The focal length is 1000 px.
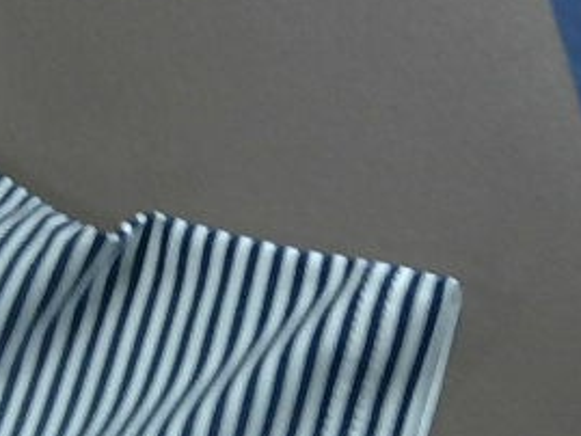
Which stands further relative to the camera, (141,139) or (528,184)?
(141,139)

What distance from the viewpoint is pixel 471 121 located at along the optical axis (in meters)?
0.25

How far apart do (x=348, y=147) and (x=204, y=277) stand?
5.1cm

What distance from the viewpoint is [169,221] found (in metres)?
0.27

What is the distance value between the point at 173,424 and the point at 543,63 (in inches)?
5.15

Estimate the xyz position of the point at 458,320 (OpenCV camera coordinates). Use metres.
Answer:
(0.041, 0.025, 0.245)

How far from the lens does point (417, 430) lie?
0.24 meters

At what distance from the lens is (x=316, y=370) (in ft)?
0.82

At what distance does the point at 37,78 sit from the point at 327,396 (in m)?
0.12

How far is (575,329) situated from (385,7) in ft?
0.31

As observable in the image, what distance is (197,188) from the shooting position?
0.875 ft

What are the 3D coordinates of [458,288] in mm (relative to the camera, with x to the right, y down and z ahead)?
(41, 17, 246)

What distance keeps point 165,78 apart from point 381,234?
0.245 feet

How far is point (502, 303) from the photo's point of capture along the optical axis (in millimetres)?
243

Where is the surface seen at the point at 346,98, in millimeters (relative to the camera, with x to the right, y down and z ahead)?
(15, -31, 261)

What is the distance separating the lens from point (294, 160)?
262mm

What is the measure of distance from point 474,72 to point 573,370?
7.8 centimetres

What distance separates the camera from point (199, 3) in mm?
275

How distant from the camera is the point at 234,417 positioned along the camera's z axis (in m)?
0.25
